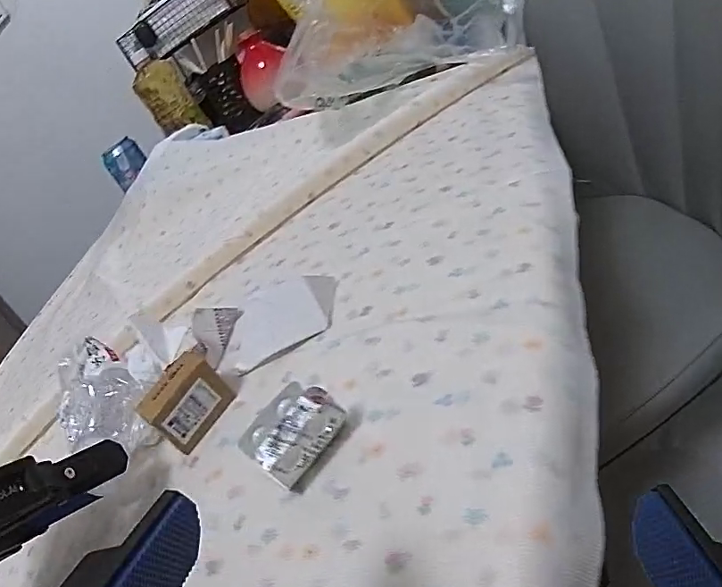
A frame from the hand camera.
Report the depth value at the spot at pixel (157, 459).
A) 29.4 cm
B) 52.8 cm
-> A
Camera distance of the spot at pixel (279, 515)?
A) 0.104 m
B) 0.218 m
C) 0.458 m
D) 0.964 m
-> B
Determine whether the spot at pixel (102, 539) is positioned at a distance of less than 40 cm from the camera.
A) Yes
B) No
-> A
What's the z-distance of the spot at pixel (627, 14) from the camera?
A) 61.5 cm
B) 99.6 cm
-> A
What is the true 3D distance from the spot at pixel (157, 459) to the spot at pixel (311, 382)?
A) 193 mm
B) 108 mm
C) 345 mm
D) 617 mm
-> B
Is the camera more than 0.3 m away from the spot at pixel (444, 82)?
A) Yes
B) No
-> A
